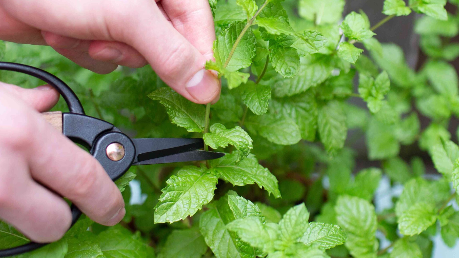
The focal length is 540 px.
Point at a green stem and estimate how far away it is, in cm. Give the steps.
Location: (243, 32)
Endpoints: (223, 66), (265, 1)
Size in pixels = √((265 - 223)² + (66 - 1)²) = 77 px
Physical size ≈ 4.1 cm
Distance = focal length × physical size / size in pixels = 540 × 4.1 / 77 = 28.8 cm
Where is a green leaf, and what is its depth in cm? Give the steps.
Location: (245, 172)
Endpoints: (212, 161), (277, 184)
Size in pixels = √((277 - 212)² + (184 - 161)²) = 69 px
Physical size ≈ 3.9 cm
Distance = focal length × physical size / size in pixels = 540 × 3.9 / 69 = 30.5 cm
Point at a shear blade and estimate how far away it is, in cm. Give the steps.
Location: (171, 150)
Endpoints: (136, 150), (223, 153)
Size in pixels = √((223 - 136)² + (153 - 150)²) = 87 px
Physical size ≈ 5.0 cm
Distance = focal length × physical size / size in pixels = 540 × 5.0 / 87 = 31.0 cm
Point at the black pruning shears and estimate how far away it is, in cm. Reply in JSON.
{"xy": [96, 144], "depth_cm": 29.6}
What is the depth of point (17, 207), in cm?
23.5
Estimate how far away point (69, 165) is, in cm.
25.0
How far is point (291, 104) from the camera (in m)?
0.359
